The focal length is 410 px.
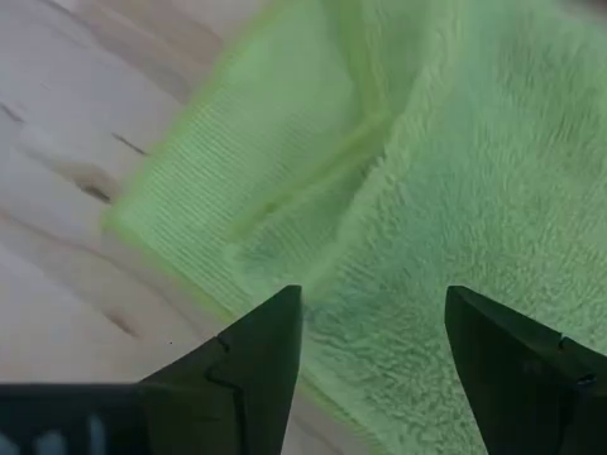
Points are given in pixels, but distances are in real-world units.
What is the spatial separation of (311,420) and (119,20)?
0.166m

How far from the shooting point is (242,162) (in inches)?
5.80

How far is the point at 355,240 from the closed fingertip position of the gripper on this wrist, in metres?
0.027

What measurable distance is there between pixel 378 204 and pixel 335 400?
65mm

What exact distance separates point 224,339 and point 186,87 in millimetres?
114

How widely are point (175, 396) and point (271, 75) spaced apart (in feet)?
0.414

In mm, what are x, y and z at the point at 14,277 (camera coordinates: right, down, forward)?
(-112, 19, 168)

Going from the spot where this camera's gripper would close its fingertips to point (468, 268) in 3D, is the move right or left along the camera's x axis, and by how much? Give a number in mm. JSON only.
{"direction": "right", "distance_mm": 32}

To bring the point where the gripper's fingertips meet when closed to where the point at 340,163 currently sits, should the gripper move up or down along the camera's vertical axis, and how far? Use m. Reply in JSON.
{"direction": "up", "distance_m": 0.041}

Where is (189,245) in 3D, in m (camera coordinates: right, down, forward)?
(-0.040, 0.007, 0.150)

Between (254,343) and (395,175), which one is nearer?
(254,343)

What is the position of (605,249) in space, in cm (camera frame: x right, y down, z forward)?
(9.1, 0.7, 11.7)

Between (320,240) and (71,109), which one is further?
(71,109)

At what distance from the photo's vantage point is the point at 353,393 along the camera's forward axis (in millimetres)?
130

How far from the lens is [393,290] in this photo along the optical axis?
0.127 m

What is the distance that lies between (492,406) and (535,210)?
0.067 m

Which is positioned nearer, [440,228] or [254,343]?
[254,343]

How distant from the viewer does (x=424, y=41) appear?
0.411ft

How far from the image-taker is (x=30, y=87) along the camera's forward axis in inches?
6.80

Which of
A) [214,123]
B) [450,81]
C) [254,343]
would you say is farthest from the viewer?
[214,123]

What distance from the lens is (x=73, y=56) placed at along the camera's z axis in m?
0.170

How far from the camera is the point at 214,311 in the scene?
147mm

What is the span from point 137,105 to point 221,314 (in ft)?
0.281

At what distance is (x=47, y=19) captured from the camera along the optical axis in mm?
174

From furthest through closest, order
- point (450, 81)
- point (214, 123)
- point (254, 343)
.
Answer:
point (214, 123)
point (450, 81)
point (254, 343)

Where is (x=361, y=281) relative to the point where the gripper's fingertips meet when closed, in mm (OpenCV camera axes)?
(-1, -2, 21)

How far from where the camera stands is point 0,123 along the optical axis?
0.572ft
